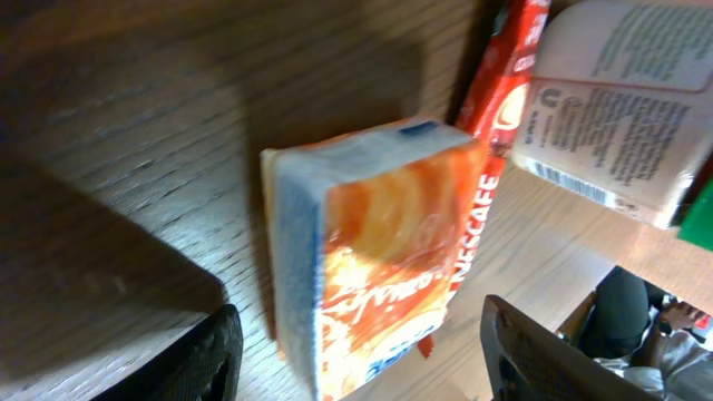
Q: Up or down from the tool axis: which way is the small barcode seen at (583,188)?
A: Move up.
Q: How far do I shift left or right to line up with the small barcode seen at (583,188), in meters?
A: Close to 0.077 meters to the right.
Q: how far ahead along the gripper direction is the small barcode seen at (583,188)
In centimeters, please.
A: It's 4.0 centimeters.
